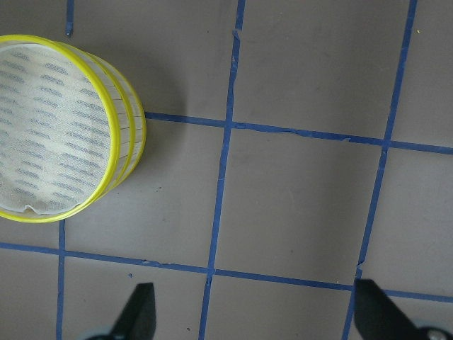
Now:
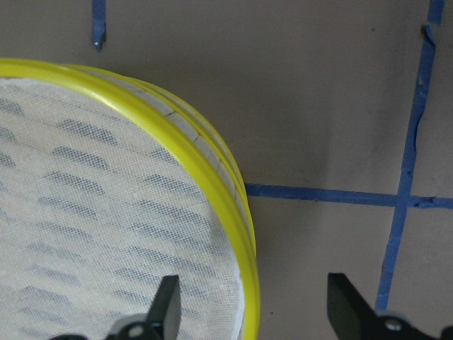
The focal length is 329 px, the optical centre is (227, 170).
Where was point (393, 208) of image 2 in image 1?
[223, 128]
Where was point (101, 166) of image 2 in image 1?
[61, 84]
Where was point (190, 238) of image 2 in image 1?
[98, 117]
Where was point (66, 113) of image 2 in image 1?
[47, 60]
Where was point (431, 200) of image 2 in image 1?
[243, 124]
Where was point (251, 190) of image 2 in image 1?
[148, 115]
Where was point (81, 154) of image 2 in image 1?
[52, 78]
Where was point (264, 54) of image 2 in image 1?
[153, 42]
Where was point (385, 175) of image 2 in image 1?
[218, 109]
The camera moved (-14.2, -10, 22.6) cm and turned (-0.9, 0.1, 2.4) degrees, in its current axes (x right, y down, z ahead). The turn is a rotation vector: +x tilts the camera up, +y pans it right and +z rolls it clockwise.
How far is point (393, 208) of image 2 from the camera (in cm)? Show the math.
Same point in image 1: (223, 128)
Lens distortion: small
Without the rotation = (223, 128) rotated by (0.9, -0.1, -2.4) degrees = (221, 123)
Shift in x = 221 - 393 = -172 px
Pixels from centre = 221 - 227 = -6 px
Depth = (focal length * move right - pixels from centre * move ahead) / shift = (329 * (-14.2) - (-6) * 22.6) / (-172) = (-4671.8 - (-135.6)) / (-172) = -4536.2 / (-172) = 26.4 cm
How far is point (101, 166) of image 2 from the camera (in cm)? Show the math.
Same point in image 1: (61, 84)
Lens distortion: small
Without the rotation = (61, 84) rotated by (0.9, -0.1, -2.4) degrees = (56, 85)
Shift in y = 85 - 166 = -81 px
Pixels from centre = 85 - 170 = -85 px
Depth = (focal length * move down - pixels from centre * move ahead) / shift = (329 * (-10) - (-85) * 22.6) / (-81) = (-3290 - (-1921)) / (-81) = -1369 / (-81) = 16.9 cm
